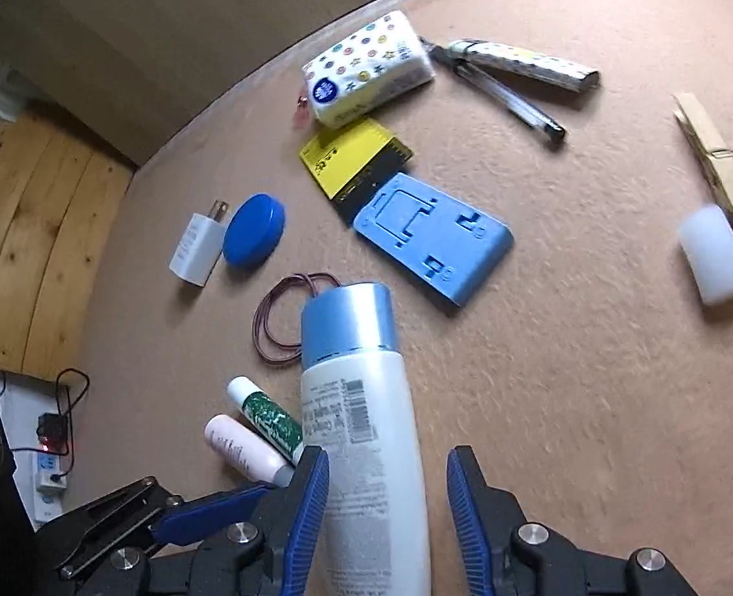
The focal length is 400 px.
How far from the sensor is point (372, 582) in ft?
0.35

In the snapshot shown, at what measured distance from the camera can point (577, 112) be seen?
15.0 centimetres

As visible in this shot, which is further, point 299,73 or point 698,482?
point 299,73

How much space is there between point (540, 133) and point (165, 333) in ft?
0.97

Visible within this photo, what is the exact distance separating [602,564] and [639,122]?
0.17 metres

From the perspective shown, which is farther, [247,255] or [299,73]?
[299,73]

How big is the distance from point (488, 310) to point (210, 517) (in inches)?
5.55

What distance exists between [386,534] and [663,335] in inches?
4.46

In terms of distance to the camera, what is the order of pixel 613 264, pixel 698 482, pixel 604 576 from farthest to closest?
pixel 613 264 → pixel 698 482 → pixel 604 576

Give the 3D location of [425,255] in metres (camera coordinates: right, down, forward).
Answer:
(0.024, -0.018, 0.163)

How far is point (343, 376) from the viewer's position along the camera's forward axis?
134 mm

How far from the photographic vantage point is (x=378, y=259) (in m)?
0.19

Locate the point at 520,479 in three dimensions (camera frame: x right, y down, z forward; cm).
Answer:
(5.1, 6.0, 11.6)

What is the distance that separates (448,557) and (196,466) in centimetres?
17.2

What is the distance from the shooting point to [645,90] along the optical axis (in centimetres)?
13.2

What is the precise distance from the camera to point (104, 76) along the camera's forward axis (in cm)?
40.3

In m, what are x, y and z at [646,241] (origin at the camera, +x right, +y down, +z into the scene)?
(0.099, -0.024, 0.117)

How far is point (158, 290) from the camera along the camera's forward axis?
1.097 feet

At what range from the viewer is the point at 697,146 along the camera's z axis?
10.8cm

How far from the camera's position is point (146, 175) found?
0.52 m

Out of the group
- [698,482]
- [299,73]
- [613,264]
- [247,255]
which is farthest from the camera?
[299,73]

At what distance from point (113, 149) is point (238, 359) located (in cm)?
58.9

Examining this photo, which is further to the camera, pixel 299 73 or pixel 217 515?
pixel 299 73
